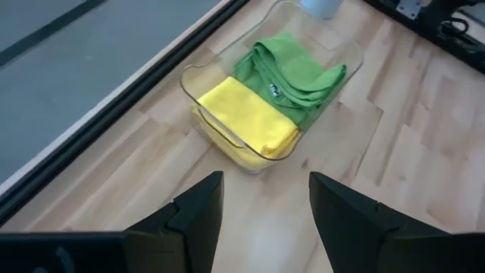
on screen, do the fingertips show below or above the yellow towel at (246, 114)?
Below
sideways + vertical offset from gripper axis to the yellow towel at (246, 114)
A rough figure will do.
Left 1 cm and down 4 cm
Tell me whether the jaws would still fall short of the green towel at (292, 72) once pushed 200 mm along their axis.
Yes
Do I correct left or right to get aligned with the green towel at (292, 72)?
Right
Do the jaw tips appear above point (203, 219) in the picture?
Yes
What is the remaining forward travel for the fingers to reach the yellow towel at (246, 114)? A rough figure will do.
About 27 cm
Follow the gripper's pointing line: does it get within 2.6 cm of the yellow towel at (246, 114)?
No
